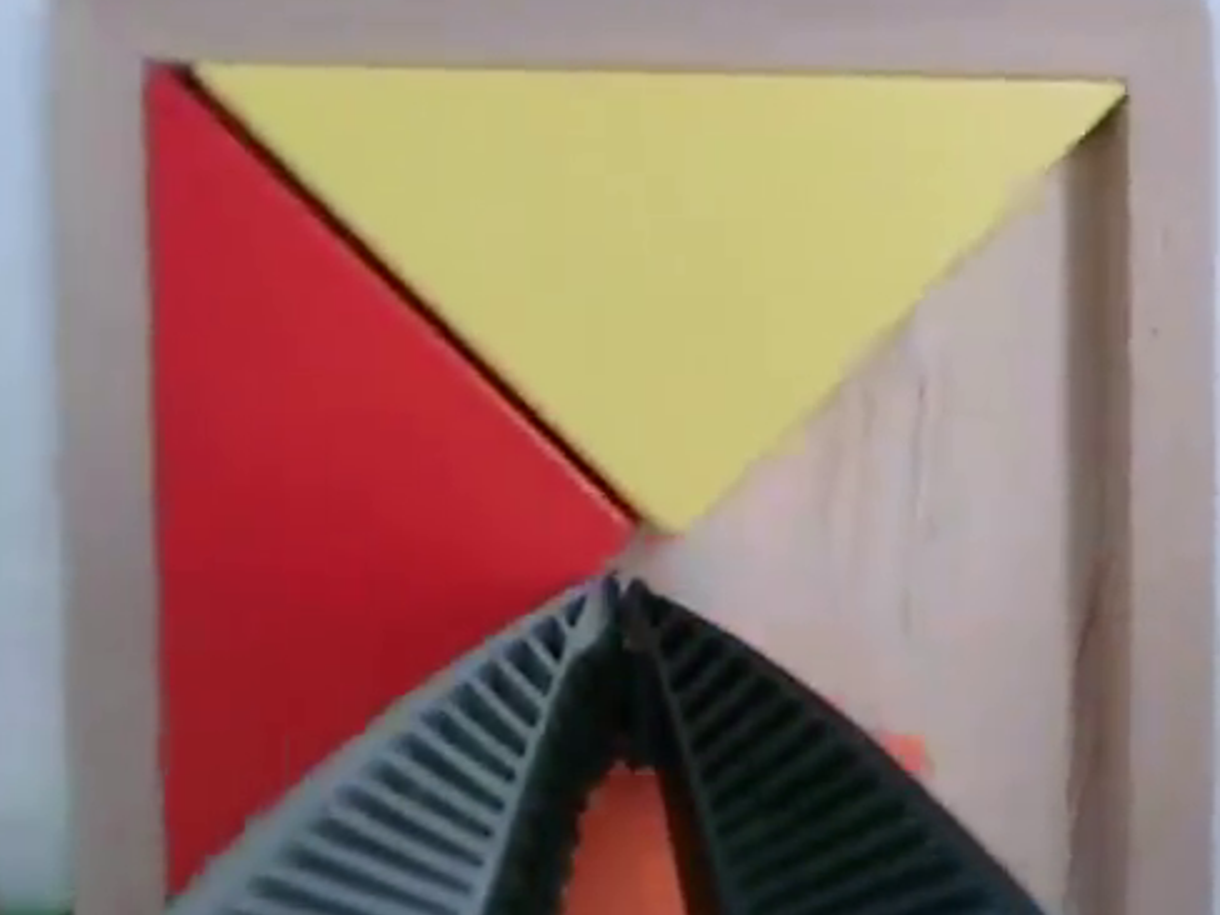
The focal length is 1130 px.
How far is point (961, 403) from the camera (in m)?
0.127
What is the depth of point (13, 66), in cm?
12.0
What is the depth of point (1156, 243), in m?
0.125
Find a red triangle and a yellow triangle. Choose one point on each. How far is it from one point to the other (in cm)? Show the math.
Red triangle: at (366, 513), depth ≈ 12.0 cm
Yellow triangle: at (671, 253), depth ≈ 12.0 cm
Gap across the image ≈ 4.3 cm
Depth gap = 12.0 − 12.0 = 0.0 cm
Straight-line distance = √(gap across the image² + depth gap²) = √(4.3² + 0.0²) = 4.3 cm
